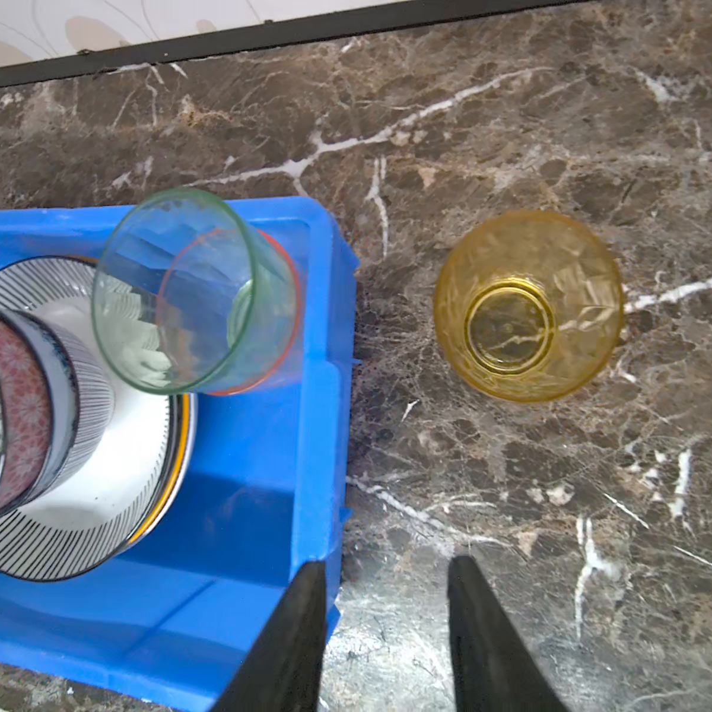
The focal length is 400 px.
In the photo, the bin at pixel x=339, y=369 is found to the left of the gripper.
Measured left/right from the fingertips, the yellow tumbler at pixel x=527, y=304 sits 97 millimetres to the right.
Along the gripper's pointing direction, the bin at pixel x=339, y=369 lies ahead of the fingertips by 109 millimetres.
